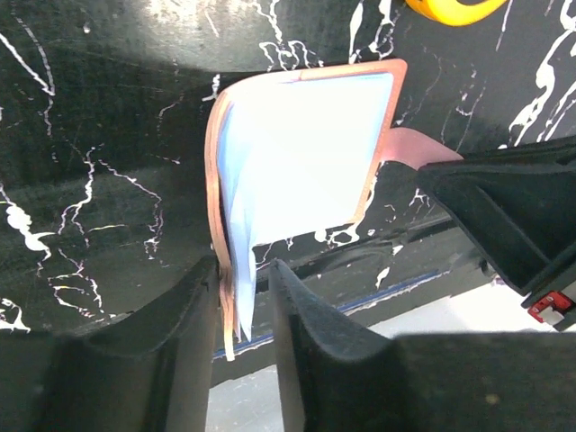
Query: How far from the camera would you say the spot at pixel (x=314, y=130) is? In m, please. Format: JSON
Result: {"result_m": 0.193}
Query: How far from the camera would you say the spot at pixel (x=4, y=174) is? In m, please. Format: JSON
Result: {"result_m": 0.142}
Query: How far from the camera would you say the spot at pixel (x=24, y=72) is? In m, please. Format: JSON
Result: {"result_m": 0.124}
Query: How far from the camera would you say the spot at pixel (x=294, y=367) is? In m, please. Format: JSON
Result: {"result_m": 0.077}
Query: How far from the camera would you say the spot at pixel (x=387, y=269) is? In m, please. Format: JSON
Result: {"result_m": 0.350}
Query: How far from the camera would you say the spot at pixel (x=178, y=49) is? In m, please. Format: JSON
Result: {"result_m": 0.143}
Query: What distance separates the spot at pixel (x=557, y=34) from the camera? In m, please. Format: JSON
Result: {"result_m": 0.238}
